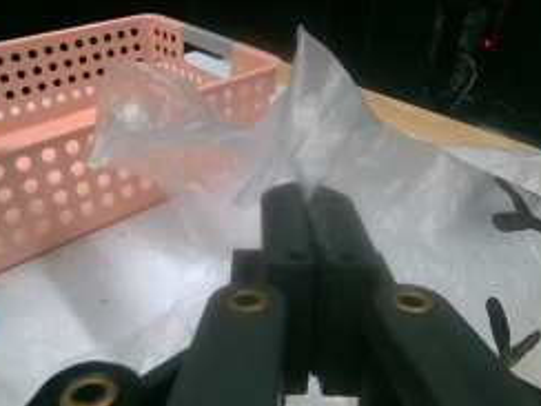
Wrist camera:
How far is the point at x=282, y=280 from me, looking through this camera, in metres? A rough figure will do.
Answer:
Estimated at 0.08 m.
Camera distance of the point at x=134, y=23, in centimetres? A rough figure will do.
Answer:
I'd estimate 49 cm.
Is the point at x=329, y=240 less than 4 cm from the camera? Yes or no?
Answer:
no
